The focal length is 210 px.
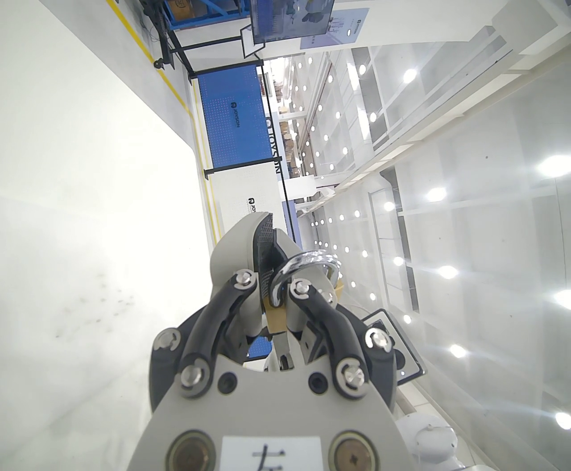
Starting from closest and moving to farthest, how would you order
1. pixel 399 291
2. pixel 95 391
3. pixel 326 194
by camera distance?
pixel 95 391 < pixel 399 291 < pixel 326 194

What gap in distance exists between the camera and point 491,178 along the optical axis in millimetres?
3264

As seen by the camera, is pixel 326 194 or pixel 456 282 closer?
pixel 456 282

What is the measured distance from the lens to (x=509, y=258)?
3.21 m

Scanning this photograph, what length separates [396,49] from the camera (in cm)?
420.5

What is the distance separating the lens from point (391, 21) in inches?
97.13

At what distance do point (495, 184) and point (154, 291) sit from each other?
189.18 inches

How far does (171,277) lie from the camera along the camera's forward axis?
436mm

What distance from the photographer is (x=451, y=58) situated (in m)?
3.29

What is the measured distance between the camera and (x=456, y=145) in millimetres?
3680

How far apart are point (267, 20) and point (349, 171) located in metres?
5.28

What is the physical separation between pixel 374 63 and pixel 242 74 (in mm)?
3694

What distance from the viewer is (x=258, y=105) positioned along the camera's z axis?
10.332 feet

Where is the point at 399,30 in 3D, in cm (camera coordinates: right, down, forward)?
(162.5, -273.5, 261.1)

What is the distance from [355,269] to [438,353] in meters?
3.38

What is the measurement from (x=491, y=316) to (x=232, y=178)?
5149mm

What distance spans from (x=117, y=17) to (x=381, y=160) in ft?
17.70

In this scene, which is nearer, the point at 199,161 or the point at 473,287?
the point at 199,161

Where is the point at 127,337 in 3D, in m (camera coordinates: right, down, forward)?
(-0.208, 0.142, 0.286)

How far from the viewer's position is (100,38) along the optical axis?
47.12 inches

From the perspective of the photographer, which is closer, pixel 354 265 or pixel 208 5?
pixel 208 5

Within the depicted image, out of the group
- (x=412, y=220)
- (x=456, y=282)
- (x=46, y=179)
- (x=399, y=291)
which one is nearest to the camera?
(x=46, y=179)

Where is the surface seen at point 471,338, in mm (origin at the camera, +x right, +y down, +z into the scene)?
(3920, 2077, 4022)
